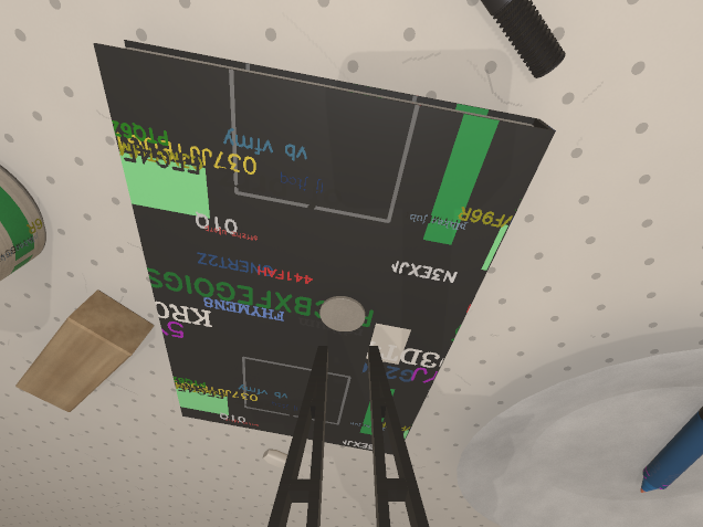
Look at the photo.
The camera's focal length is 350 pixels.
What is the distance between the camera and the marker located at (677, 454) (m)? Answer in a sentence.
Looking through the camera, the marker located at (677, 454) is about 0.208 metres away.
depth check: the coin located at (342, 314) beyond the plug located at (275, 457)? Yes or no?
No
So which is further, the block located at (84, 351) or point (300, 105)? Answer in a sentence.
Ranking the block located at (84, 351) and point (300, 105) by depth, the farther comes out as the block located at (84, 351).
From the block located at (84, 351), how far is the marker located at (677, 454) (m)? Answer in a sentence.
The marker located at (677, 454) lies at a distance from the block located at (84, 351) of about 0.345 metres.
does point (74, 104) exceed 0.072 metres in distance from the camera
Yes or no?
Yes
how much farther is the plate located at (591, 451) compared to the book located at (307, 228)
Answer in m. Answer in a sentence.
Measured from the camera, the plate located at (591, 451) sits behind the book located at (307, 228) by 0.092 metres.
